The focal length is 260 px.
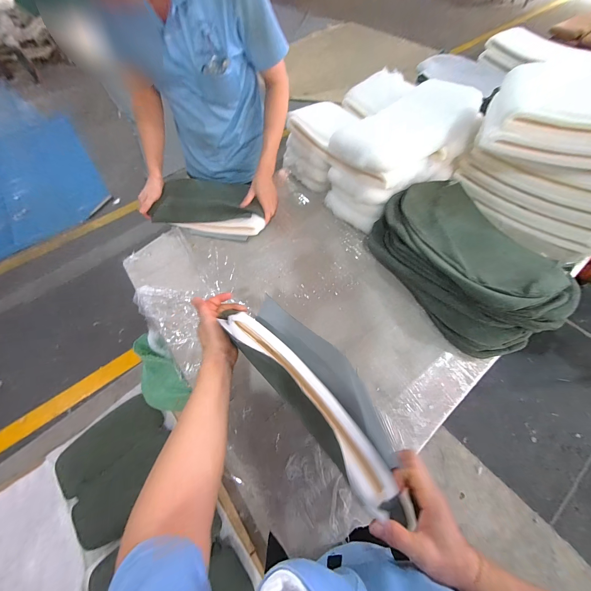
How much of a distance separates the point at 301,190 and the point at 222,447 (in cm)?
90.5

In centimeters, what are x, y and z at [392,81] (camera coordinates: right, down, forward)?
(33.6, -73.8, 88.6)

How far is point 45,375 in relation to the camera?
1.623m

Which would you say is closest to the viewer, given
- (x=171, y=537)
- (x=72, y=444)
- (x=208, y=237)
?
(x=171, y=537)

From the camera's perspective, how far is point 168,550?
0.259m

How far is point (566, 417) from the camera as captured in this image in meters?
1.190

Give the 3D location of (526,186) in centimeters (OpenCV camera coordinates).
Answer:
(69.1, -32.7, 76.7)

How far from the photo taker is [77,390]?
1477 millimetres

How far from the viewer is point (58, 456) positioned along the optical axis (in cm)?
114.9

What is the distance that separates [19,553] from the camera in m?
0.995

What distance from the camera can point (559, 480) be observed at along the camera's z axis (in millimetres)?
1118

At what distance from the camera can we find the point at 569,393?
4.176ft

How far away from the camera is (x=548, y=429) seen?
3.889 ft

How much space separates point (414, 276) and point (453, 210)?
252mm

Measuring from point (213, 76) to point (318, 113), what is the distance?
36.5cm

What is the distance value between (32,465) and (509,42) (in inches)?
113.16

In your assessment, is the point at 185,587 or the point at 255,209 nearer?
the point at 185,587

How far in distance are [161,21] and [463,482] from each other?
73.81 inches

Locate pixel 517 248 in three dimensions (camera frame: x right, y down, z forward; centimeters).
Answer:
(61.0, -12.8, 70.4)

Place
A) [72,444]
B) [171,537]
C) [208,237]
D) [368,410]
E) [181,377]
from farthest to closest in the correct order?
[72,444] → [208,237] → [181,377] → [368,410] → [171,537]

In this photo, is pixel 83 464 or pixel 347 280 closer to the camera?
pixel 347 280

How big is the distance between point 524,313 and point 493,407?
101.2 cm
